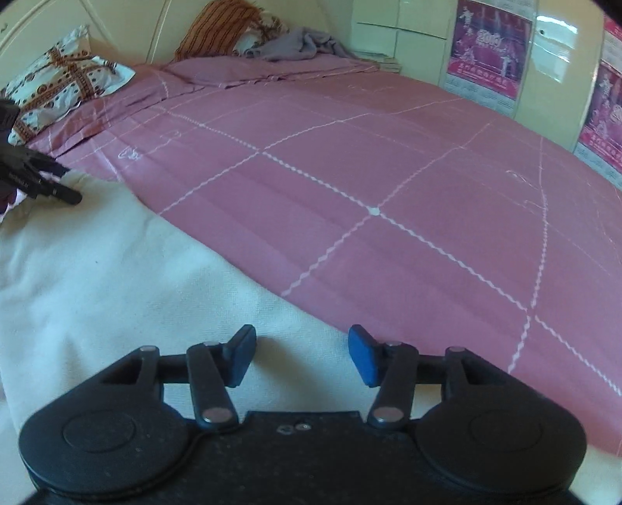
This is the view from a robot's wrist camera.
A string stretched from the pants at (97, 272) to the point at (346, 199) would measure 22 cm.
The pants at (97, 272) appears at a camera distance of 18 cm.
The 3D distance between the point at (393, 128) and the point at (525, 123) comes to 122 cm.
Of the pair the point at (106, 225) and the point at (385, 399), the one farther out is the point at (106, 225).
Measured from the camera, the point at (346, 199) is 26 cm away.
The additional distance from the camera to the point at (393, 128), beyond the point at (342, 246), is 17 cm.
